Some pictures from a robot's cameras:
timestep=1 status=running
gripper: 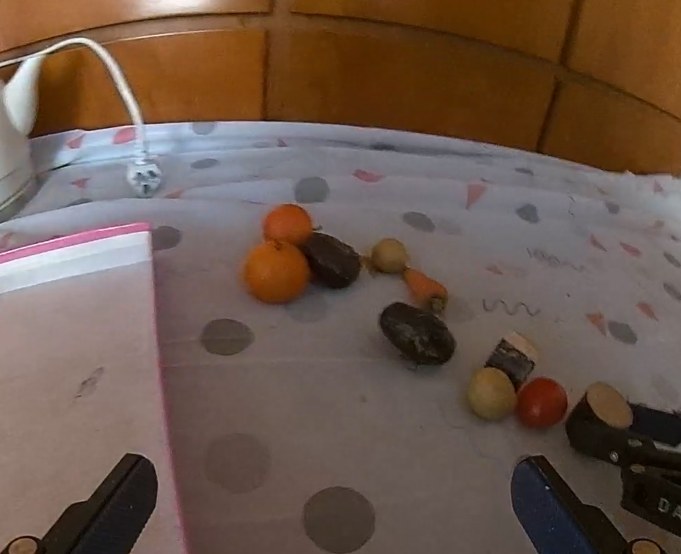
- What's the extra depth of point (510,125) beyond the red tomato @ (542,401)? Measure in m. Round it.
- 0.34 m more distance.
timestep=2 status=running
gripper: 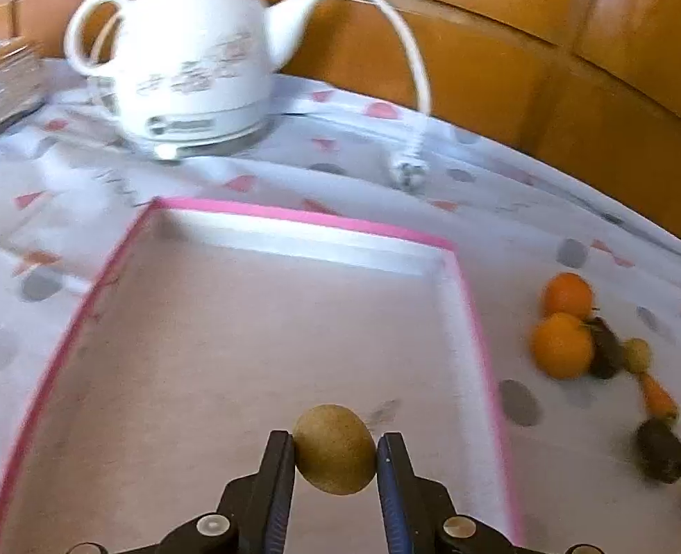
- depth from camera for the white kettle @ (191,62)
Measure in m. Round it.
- I'd say 0.29 m.
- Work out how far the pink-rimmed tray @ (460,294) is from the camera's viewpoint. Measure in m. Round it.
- About 0.22 m.
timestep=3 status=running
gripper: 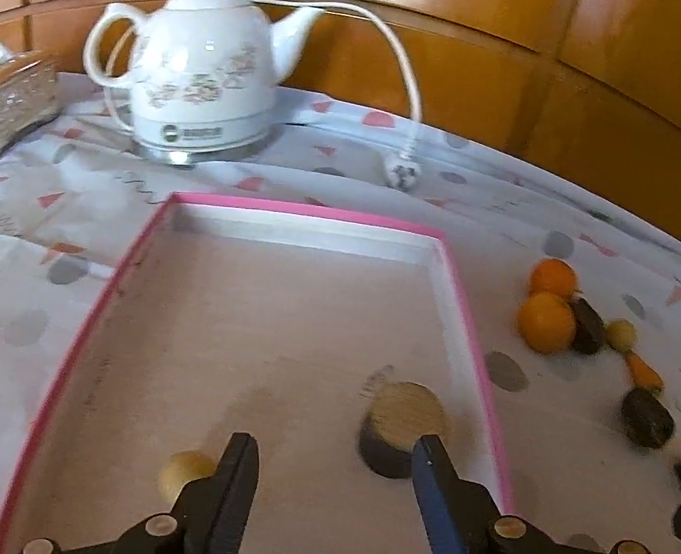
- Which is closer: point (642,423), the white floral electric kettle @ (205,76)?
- That would be point (642,423).
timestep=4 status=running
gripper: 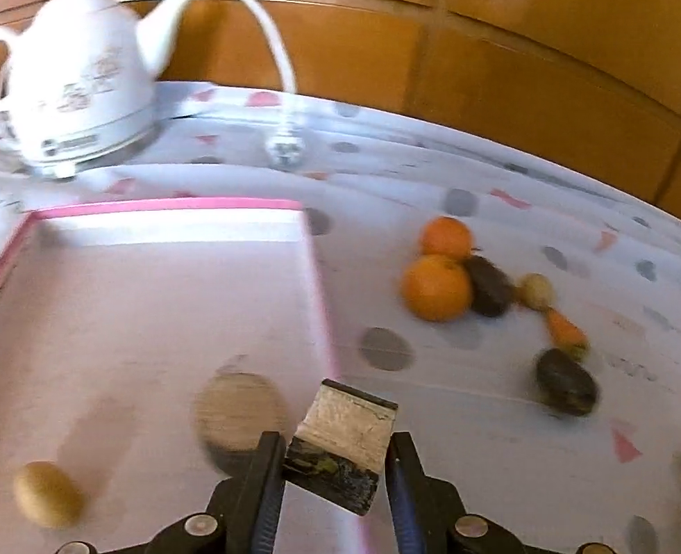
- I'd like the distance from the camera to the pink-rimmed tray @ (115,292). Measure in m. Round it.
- 0.22 m.
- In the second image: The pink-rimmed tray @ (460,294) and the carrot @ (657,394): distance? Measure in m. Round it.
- About 0.18 m apart.
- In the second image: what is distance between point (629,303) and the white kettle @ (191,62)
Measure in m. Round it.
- Straight line: 0.42 m.
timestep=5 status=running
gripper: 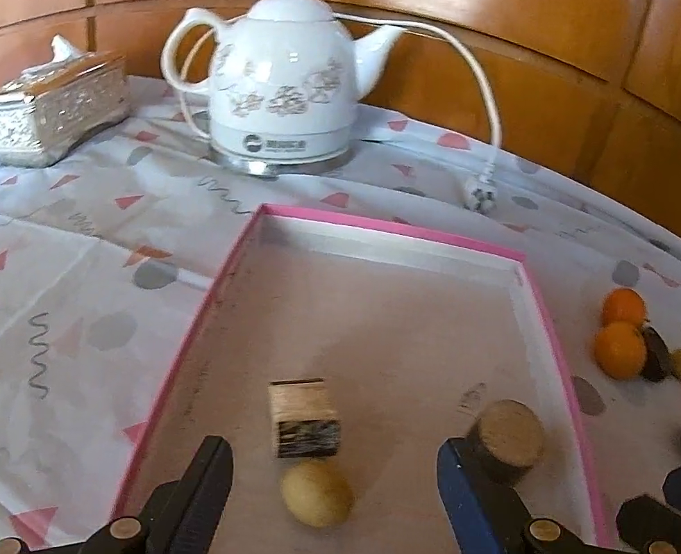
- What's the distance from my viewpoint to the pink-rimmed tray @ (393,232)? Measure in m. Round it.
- About 0.29 m.
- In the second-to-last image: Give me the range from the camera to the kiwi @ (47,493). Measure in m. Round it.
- Looks like 0.11 m.
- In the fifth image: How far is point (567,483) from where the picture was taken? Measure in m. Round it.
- It's roughly 0.16 m from the lens.
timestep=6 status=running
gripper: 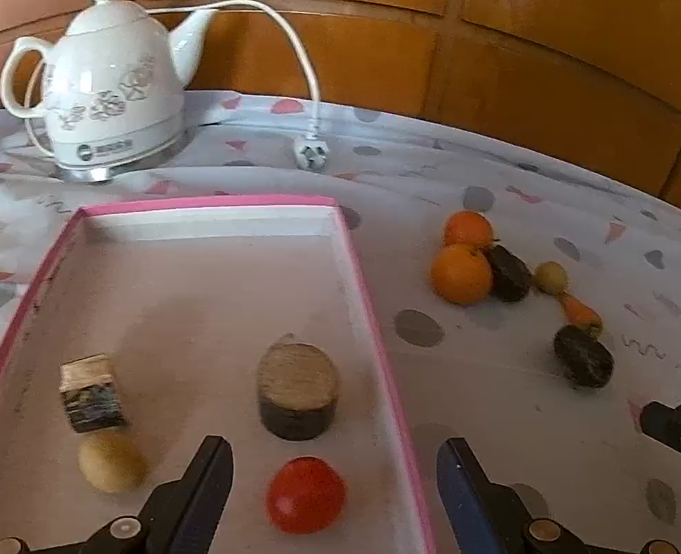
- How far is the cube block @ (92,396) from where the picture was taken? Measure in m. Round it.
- Somewhere near 0.15 m.
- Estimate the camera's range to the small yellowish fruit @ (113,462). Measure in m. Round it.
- Somewhere near 0.14 m.
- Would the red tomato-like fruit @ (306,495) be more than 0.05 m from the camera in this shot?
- Yes.
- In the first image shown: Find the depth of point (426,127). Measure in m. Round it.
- Estimated at 0.53 m.
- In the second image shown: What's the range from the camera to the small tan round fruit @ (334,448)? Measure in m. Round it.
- About 0.11 m.
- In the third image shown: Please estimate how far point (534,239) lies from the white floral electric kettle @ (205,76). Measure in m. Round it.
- Around 0.32 m.
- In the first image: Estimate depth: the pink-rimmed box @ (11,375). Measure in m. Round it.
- Somewhere near 0.19 m.
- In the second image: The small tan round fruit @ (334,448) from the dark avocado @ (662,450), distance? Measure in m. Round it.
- Looks like 0.21 m.
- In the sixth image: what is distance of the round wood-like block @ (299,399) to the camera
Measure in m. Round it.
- Roughly 0.16 m.
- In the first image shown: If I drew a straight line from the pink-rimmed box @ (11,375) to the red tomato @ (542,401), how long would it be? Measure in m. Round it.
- Close to 0.30 m.
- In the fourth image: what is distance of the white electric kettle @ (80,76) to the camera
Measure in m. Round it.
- 0.28 m.
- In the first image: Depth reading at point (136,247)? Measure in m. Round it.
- 0.27 m from the camera.
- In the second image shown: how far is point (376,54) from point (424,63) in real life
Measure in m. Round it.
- I get 0.05 m.
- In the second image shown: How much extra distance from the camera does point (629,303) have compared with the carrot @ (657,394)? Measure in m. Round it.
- By about 0.09 m.
